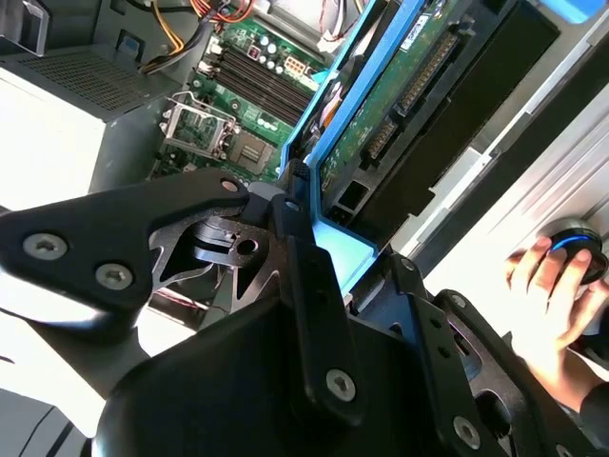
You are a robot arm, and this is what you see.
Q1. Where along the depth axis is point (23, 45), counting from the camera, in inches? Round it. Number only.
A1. 10

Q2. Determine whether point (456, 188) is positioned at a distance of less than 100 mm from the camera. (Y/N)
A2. N

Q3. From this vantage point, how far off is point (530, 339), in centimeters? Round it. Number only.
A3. 48

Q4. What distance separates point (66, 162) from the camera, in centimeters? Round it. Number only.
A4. 28

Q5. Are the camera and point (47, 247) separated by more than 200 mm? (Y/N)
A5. N

